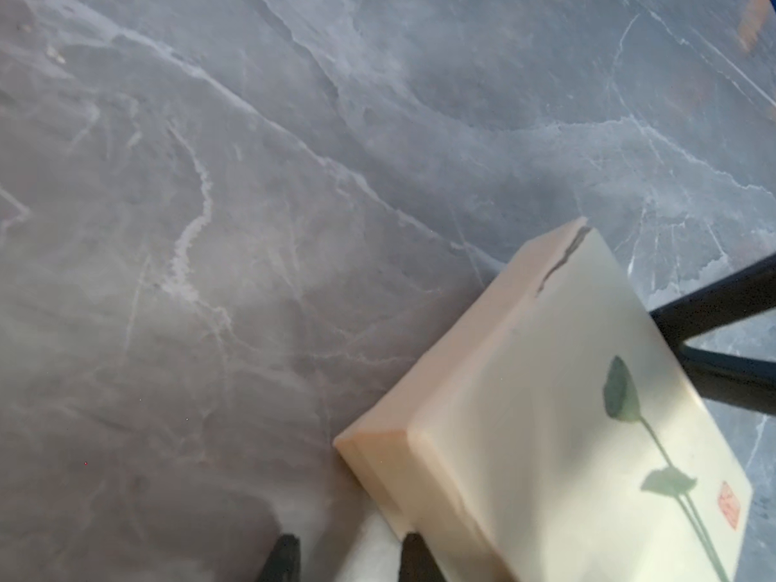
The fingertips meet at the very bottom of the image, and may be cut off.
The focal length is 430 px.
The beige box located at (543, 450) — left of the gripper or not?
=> Nope
